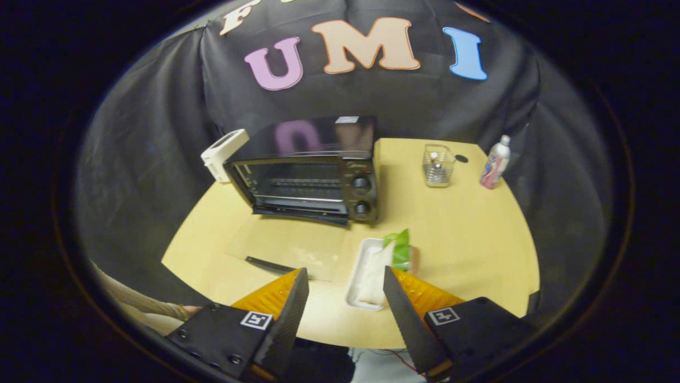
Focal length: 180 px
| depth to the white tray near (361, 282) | 30 centimeters. |
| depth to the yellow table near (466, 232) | 35 centimeters. |
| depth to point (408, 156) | 60 centimeters. |
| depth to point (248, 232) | 44 centimeters. |
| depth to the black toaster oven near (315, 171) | 49 centimeters. |
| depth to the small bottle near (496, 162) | 37 centimeters. |
